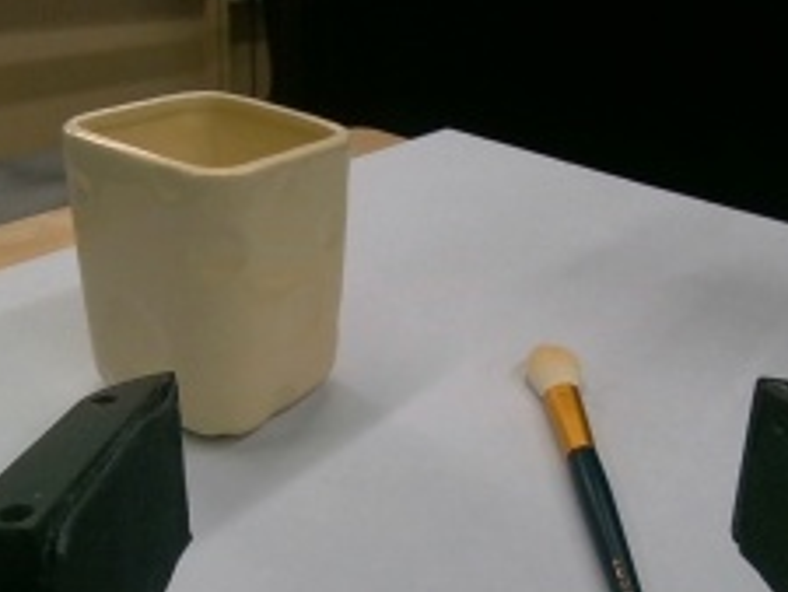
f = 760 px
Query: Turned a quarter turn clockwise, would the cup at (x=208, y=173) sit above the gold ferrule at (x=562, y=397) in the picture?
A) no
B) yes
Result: B) yes
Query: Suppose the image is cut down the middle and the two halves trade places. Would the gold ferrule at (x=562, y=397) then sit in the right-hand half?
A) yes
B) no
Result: B) no
